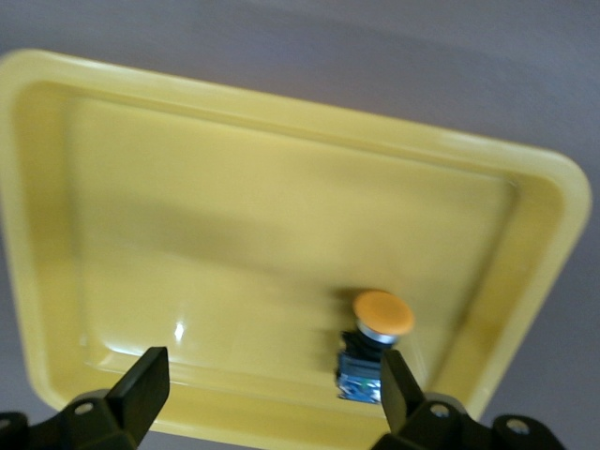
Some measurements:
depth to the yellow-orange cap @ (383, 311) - 24 cm
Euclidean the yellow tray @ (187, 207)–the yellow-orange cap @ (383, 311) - 15 cm
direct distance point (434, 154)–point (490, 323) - 13 cm
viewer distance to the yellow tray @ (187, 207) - 24 cm
